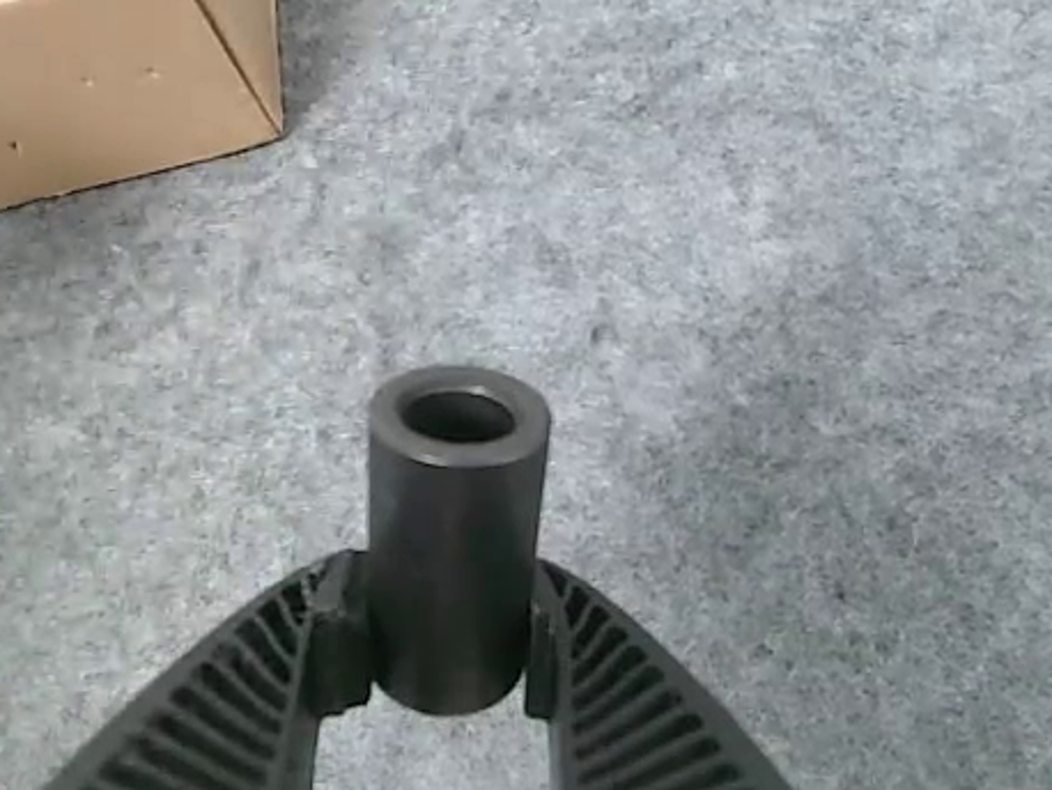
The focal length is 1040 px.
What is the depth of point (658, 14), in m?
0.287
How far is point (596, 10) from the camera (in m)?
0.292
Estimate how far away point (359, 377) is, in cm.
25.9
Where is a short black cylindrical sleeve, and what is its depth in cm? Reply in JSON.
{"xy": [455, 517], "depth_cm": 11.1}
